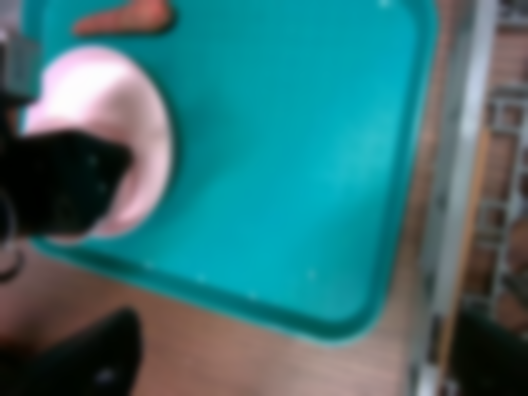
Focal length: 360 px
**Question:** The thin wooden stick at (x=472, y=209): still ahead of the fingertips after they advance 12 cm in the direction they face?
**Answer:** No.

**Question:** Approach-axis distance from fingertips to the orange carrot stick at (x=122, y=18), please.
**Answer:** 28.6 cm or so.

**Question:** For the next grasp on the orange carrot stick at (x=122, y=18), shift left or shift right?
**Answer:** left

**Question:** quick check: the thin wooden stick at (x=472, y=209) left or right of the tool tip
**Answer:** The answer is right.

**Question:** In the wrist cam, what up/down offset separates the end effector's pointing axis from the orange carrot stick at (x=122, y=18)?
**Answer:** Should be 8.5 cm up.

